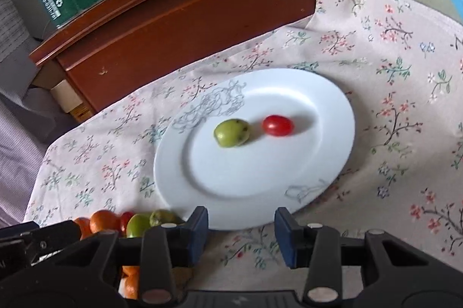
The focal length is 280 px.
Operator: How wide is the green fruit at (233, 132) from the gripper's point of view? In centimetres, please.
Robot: About 3.6 cm.
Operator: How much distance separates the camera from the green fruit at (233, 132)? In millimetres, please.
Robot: About 269 mm.
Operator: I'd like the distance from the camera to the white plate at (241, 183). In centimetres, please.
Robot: About 24.9 cm.
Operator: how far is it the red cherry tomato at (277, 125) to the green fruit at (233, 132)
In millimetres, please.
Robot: About 42 mm.
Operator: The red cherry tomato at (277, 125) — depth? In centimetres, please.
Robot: About 25.9 cm.
